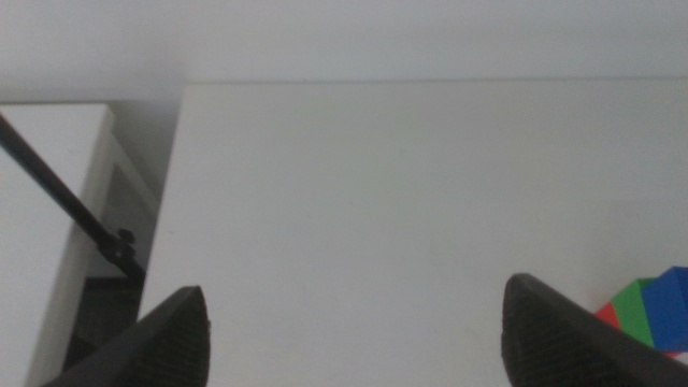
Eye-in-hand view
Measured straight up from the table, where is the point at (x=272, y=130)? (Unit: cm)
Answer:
0.0
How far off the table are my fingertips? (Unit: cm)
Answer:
37.0
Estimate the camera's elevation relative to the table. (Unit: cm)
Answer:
48.8
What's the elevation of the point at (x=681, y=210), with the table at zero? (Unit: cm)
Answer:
0.0
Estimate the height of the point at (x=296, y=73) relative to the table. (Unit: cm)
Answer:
2.5
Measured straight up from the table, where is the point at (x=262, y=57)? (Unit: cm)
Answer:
5.4
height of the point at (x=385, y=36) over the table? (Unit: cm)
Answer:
8.7
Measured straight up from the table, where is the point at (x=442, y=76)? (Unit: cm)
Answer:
1.6
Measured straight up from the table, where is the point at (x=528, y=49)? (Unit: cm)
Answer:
6.0
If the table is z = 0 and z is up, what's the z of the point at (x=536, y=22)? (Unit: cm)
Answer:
10.2
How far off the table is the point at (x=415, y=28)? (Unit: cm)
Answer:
9.8
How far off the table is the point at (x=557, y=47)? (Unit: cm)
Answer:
6.3
